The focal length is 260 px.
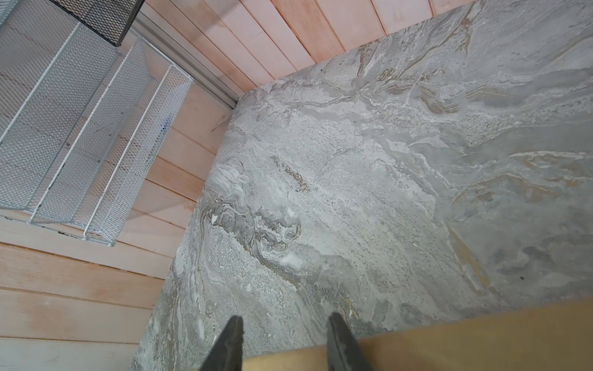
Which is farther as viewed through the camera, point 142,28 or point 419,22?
point 142,28

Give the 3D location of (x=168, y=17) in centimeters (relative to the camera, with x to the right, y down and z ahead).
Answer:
(-26.1, -32.0, 50.6)

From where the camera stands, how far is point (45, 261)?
452 mm

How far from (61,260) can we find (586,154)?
2.385 feet

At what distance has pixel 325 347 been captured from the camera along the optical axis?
0.375 feet

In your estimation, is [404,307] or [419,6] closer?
[404,307]

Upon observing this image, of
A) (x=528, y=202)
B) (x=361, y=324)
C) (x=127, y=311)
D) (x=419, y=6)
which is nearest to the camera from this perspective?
(x=528, y=202)

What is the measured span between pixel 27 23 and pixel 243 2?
36.4 cm

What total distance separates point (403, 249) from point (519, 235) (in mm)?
84

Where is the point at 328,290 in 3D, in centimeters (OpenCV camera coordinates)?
(3.3, 10.6, 28.1)

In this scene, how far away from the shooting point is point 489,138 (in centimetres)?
23.9

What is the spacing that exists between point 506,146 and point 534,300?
0.115 m

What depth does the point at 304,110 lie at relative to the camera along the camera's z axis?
1.445ft

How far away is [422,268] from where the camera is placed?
23.2 cm

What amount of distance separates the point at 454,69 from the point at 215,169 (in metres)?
0.465

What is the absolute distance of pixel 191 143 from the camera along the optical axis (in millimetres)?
630

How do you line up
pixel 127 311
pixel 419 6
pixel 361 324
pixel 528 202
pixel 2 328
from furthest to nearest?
pixel 127 311 > pixel 2 328 > pixel 419 6 > pixel 361 324 > pixel 528 202

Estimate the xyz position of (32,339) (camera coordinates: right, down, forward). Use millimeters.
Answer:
(-480, 262, 444)

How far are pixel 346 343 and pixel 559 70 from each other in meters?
0.286

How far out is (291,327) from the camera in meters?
0.292

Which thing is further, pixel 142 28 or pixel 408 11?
pixel 142 28

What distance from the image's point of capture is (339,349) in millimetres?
75

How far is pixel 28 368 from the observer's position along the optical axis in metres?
0.443
